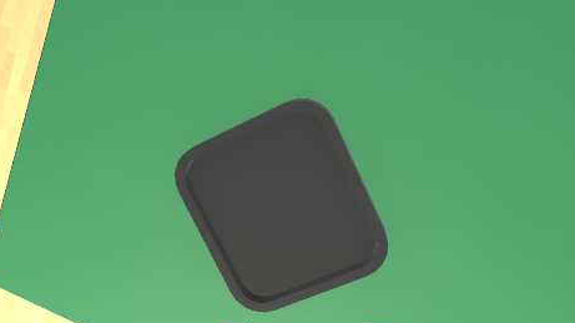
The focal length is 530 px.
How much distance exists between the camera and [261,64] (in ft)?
1.145

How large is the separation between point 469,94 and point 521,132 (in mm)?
40

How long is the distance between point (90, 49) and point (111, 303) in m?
0.191

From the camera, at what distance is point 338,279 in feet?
1.184

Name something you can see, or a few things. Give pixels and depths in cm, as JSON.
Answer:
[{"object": "tray", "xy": [282, 206], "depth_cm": 36.5}]

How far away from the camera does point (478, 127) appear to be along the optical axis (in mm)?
342

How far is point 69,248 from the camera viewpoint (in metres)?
0.395

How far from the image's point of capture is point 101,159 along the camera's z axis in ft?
1.235

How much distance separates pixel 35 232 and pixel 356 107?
0.843ft

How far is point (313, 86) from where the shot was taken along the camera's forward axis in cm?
34.8

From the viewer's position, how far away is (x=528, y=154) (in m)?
0.342

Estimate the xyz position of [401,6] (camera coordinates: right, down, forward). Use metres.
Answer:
(0.068, -0.094, 0.332)

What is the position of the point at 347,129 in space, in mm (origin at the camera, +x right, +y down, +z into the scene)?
(39, -21, 352)

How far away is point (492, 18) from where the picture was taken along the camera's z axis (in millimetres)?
328
